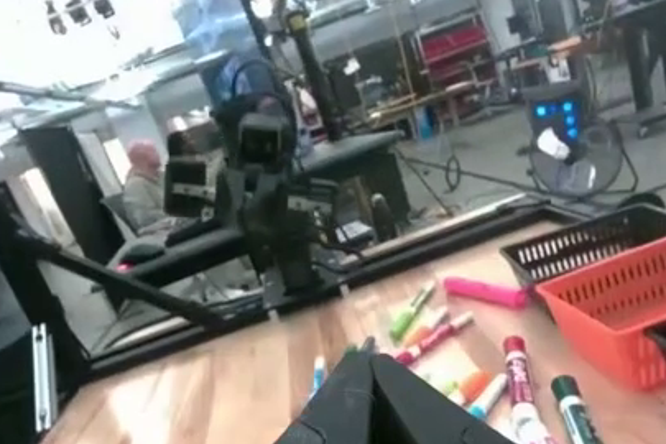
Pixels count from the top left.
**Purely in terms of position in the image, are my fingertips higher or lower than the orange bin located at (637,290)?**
lower

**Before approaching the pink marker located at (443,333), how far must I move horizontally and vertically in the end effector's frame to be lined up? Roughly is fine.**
right 117 mm, down 185 mm

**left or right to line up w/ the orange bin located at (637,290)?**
right

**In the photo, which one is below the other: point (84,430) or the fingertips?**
point (84,430)

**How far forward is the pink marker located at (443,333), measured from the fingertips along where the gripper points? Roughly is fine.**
~389 mm

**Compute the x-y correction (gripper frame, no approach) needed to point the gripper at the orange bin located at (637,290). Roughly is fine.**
right 254 mm, down 107 mm

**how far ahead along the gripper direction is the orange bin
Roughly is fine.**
~310 mm

